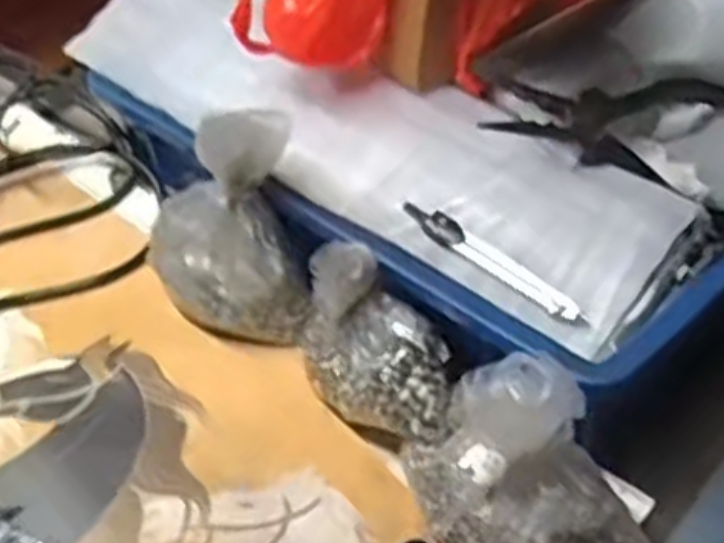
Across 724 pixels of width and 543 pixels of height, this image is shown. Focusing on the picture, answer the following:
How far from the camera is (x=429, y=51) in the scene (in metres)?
0.572

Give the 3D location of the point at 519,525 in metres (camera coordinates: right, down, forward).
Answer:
(0.070, 0.113, 0.445)

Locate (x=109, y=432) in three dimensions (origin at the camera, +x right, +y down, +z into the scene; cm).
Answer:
(-13.4, 8.6, 53.9)

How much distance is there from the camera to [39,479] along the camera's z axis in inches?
20.38

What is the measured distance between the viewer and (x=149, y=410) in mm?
548

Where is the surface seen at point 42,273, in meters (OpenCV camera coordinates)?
(-0.201, 0.001, 0.637)

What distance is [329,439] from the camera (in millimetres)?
526

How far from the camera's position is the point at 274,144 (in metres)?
0.540

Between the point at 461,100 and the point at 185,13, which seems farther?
the point at 185,13

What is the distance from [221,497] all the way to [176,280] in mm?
140

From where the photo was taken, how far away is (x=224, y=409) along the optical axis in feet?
1.800

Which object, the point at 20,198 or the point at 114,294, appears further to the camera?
the point at 20,198

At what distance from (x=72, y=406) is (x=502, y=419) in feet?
0.857

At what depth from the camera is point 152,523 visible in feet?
1.619

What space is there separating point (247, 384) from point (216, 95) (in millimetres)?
185

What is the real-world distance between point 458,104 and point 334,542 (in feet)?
0.831

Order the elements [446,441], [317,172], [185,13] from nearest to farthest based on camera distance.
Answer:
[446,441]
[317,172]
[185,13]

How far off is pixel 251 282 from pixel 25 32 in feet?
2.165

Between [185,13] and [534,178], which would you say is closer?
[534,178]

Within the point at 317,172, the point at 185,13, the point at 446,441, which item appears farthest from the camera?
the point at 185,13

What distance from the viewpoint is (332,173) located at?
1.836 feet

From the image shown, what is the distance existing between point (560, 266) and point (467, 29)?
0.158m

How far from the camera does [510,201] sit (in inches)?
20.46
